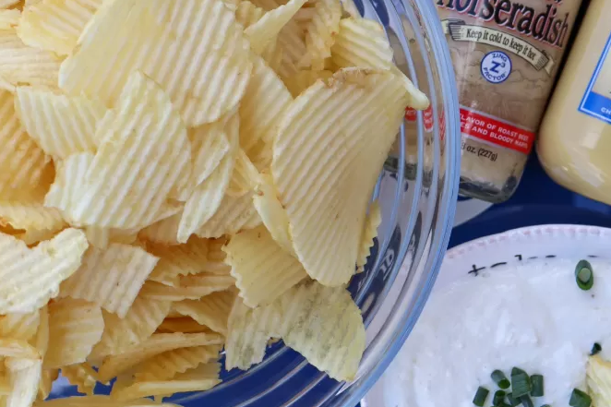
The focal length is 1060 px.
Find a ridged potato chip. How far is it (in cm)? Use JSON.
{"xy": [336, 167], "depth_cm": 28.1}
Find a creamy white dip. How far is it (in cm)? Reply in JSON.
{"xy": [558, 353], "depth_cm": 36.1}
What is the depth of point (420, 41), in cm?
31.9
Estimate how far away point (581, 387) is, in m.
0.363
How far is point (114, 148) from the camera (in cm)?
25.5
